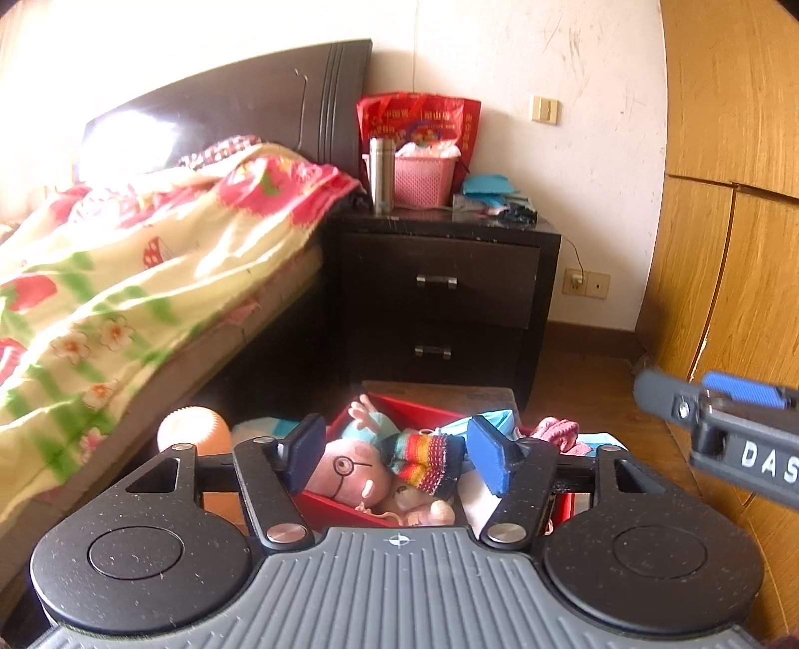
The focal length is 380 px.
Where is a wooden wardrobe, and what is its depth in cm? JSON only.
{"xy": [719, 305], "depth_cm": 65.2}
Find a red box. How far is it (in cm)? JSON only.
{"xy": [323, 512], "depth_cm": 33.2}
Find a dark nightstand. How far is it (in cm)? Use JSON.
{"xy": [439, 296], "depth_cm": 84.9}
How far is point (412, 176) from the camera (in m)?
0.910
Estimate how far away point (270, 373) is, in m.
0.667
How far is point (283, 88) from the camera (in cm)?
95.6
